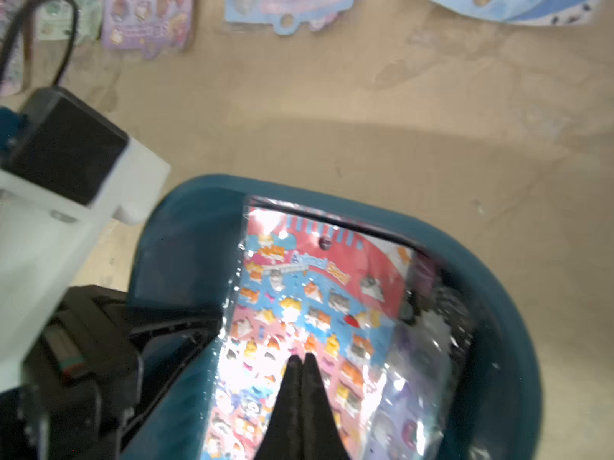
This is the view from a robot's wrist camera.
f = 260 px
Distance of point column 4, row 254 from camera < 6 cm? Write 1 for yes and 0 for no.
0

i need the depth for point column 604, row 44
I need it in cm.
12.8 cm.

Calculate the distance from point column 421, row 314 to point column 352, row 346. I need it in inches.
1.4 in.

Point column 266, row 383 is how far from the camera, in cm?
15.6 cm.

